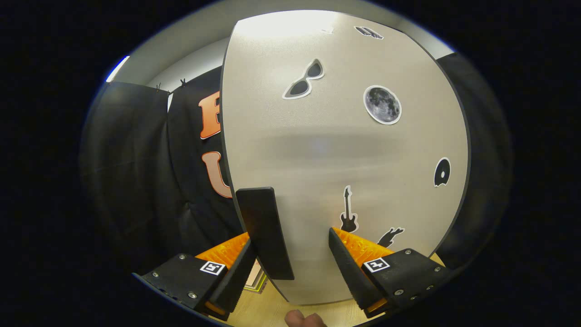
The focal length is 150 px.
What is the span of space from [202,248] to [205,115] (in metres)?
1.07

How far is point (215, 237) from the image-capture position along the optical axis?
0.88m

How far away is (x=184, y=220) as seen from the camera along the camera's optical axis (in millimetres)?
757

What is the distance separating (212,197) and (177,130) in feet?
1.98

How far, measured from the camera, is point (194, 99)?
743 millimetres

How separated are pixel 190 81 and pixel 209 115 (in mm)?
500

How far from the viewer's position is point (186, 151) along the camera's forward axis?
2.635 feet

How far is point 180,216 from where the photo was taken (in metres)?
0.74

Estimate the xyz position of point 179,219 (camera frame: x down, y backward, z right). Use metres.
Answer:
(0.391, -0.728, -0.787)

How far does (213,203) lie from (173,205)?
0.30 m

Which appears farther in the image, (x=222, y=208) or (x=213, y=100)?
(x=222, y=208)

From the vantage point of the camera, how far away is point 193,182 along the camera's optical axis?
836 mm

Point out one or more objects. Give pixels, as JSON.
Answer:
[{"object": "shoe cabinet door", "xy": [345, 150]}, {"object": "light wooden floor", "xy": [263, 313]}]

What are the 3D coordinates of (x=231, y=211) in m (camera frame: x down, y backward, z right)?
(0.305, -0.852, -0.401)

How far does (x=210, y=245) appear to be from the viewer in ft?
2.77

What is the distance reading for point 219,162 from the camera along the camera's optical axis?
30.71 inches

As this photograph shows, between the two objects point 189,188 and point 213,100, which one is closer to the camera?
point 213,100
